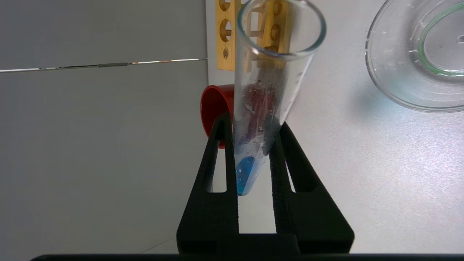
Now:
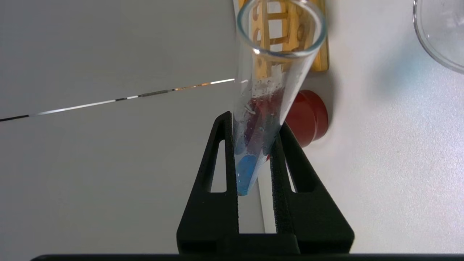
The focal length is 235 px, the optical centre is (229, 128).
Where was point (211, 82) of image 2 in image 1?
[171, 60]
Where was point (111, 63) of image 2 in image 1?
[59, 23]
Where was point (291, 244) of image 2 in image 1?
on the gripper
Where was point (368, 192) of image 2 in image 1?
hidden
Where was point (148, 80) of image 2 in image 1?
[103, 48]
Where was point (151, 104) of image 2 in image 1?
[105, 75]
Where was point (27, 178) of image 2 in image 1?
out of view
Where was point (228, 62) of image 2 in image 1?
[193, 42]
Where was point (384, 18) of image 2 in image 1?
[344, 43]
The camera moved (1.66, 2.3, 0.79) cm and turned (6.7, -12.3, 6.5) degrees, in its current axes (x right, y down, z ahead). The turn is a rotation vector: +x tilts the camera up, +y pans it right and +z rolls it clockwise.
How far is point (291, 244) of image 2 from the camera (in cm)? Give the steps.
Same point in image 1: it moves with the camera, so can't triangulate
Estimated depth: about 6.1 cm
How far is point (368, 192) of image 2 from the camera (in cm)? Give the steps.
Same point in image 1: hidden, so can't triangulate
Estimated depth: about 26.7 cm
